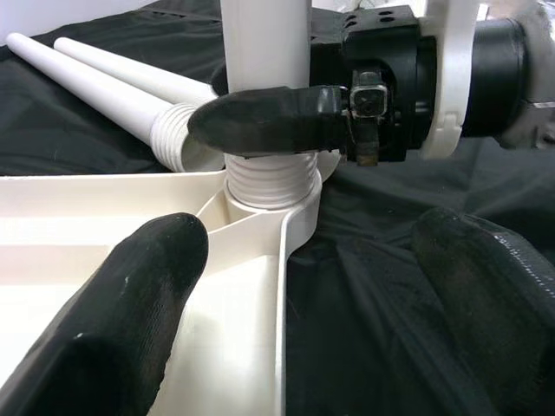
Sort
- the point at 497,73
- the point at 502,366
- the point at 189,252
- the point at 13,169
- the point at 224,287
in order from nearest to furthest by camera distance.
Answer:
1. the point at 502,366
2. the point at 189,252
3. the point at 497,73
4. the point at 224,287
5. the point at 13,169

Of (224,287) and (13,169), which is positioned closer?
(224,287)

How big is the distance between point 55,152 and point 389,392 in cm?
27.6

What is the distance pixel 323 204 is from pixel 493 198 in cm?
11.4

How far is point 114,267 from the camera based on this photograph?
65mm

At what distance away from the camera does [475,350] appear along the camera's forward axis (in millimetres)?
71

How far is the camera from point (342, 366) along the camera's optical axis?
15.0 cm

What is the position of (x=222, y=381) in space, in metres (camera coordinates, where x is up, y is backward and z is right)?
(-0.071, -0.141, -0.024)

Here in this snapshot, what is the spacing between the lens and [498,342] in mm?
65

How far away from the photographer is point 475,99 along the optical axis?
126 mm

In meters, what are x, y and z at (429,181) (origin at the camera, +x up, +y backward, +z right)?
(0.018, -0.247, 0.105)

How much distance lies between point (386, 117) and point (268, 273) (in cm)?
9.5

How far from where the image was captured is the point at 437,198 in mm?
233

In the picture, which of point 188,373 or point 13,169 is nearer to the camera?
point 188,373

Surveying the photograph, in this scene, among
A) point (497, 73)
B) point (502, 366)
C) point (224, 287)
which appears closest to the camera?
point (502, 366)

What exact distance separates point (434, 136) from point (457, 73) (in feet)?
0.072

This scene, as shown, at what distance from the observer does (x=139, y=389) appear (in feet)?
0.197

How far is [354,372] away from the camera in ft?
0.484

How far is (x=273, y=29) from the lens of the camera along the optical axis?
0.126m

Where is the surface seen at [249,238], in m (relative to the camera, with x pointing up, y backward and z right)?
(-0.017, -0.180, -0.016)

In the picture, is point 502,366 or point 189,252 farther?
point 189,252

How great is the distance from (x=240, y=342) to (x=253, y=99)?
4.03 inches

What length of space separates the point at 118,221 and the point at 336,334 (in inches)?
5.49
